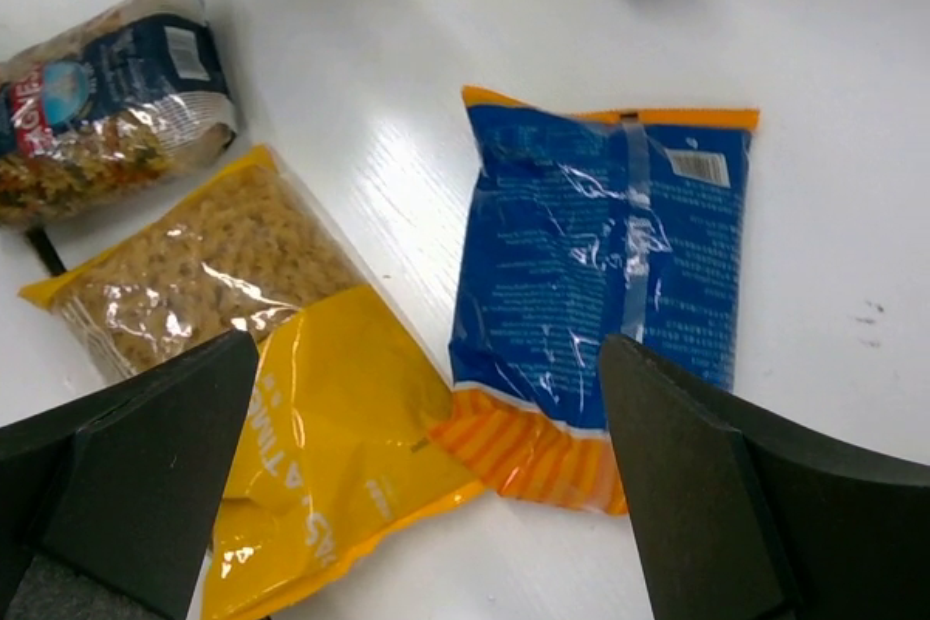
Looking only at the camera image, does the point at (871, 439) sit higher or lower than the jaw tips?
In the camera image, the point at (871, 439) appears lower than the jaw tips.
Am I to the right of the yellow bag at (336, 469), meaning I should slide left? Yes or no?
yes
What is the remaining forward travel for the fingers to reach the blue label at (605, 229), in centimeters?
Around 15.2 centimeters to go.
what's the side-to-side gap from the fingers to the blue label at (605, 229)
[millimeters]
About 92 millimeters right, I think.
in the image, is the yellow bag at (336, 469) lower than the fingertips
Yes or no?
Yes.
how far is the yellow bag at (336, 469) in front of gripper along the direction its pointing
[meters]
Roughly 0.045 meters.
